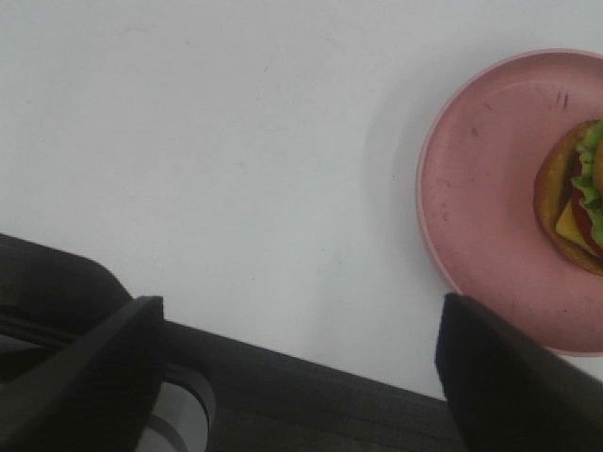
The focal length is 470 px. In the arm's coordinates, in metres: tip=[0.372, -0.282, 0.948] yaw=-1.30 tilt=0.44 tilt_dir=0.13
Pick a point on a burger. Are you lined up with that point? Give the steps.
Burger: at (577, 193)
Where the gripper would land: (273, 272)
Error right in the picture ≈ 0.181 m
Error up in the picture ≈ 0.053 m
Picture right, in the arm's axes = (cos(yaw), sin(yaw)) = (cos(-1.30), sin(-1.30)) = (0.267, -0.964)
Picture up, in the arm's axes = (-sin(yaw), cos(yaw)) = (0.964, 0.267)
Move = error right × picture right + error up × picture up = 0.181 × (0.267, -0.964) + 0.053 × (0.964, 0.267) = (0.099, -0.160) m
Goal = tip + move = (0.372, -0.282) + (0.099, -0.160) = (0.471, -0.442) m
Distance to move = √(0.099² + (-0.160)²) = 0.188 m
Lined up (within 0.02 m)? 0.188 ≥ 0.02, so no
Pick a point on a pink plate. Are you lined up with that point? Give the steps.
Pink plate: at (480, 188)
Where the gripper would land: (273, 272)
Error right in the picture ≈ 0.145 m
Error up in the picture ≈ 0.060 m
Picture right, in the arm's axes = (cos(yaw), sin(yaw)) = (cos(-1.30), sin(-1.30)) = (0.267, -0.964)
Picture up, in the arm's axes = (-sin(yaw), cos(yaw)) = (0.964, 0.267)
Move = error right × picture right + error up × picture up = 0.145 × (0.267, -0.964) + 0.060 × (0.964, 0.267) = (0.097, -0.124) m
Goal = tip + move = (0.372, -0.282) + (0.097, -0.124) = (0.469, -0.406) m
Distance to move = √(0.097² + (-0.124)²) = 0.157 m
Lined up (within 0.02 m)? 0.157 ≥ 0.02, so no
